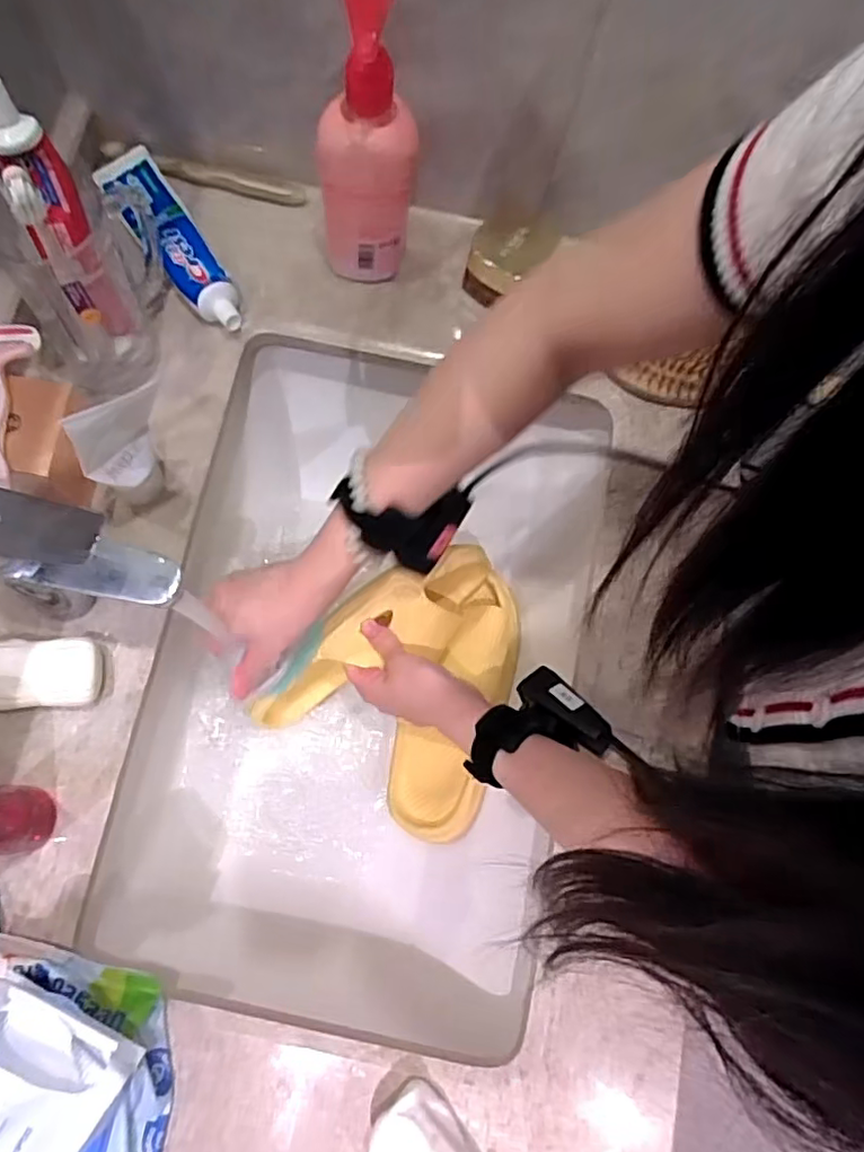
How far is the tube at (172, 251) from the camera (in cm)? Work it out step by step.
Endpoints: (115, 158), (232, 332)
True span ≈ 17.0 cm
Span in pixels = sqrt((232 - 115)^2 + (332 - 158)^2) = 210 px
Focal length ≈ 640 px
Distance from the camera = focal length * true span / span in pixels = 640 * 17.0 / 210 = 51.8 cm
